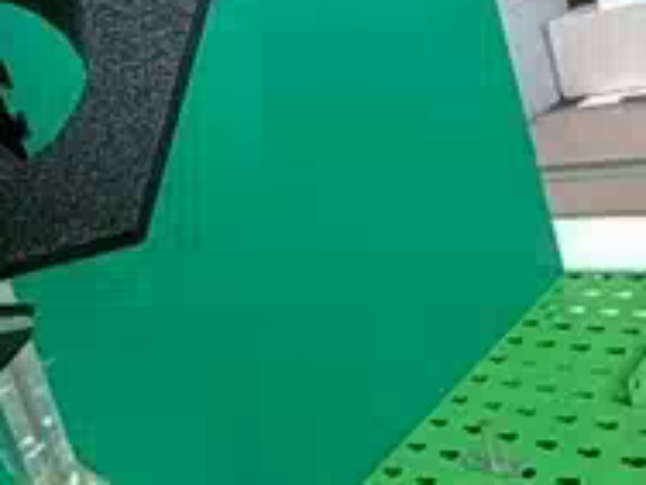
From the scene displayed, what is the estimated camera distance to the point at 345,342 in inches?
34.02

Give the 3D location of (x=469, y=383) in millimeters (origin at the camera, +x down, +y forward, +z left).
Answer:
(189, 997, -196)

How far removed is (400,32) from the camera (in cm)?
95.5

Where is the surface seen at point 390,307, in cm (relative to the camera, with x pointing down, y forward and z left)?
(8.0, 91.9, -8.3)

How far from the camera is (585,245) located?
155.1cm

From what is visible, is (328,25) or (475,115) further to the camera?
(475,115)

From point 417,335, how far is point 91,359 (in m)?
0.440

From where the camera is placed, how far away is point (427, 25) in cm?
99.3

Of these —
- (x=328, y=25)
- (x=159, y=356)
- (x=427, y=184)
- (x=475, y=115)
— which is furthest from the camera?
(x=475, y=115)

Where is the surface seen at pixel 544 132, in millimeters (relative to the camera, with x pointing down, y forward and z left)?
(-367, 2457, -739)

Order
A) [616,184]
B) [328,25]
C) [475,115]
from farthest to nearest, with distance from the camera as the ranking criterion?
1. [616,184]
2. [475,115]
3. [328,25]

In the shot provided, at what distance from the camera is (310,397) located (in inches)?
32.46

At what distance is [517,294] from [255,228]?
1.629ft

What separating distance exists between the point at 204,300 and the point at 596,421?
46.1cm

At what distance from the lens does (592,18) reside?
267.0cm

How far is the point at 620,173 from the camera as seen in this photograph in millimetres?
1884

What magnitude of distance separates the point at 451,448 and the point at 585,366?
0.697 ft

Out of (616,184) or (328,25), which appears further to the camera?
(616,184)

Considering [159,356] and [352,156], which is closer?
[159,356]

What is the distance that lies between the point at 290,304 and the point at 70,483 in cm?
50.4

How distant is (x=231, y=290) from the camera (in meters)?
0.759

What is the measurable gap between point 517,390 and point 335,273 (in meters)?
0.292

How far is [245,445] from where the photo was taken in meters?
0.761
